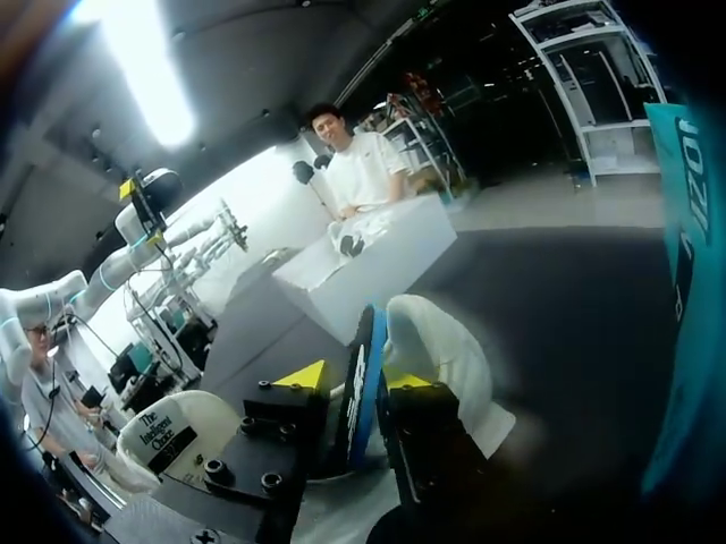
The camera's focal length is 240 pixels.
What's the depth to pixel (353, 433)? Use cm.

8.6

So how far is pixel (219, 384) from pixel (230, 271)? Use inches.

152.7

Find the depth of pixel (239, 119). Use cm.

351.5

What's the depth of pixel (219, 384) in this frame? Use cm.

45.9

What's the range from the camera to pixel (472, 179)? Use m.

3.009

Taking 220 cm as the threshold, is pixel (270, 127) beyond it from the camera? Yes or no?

yes

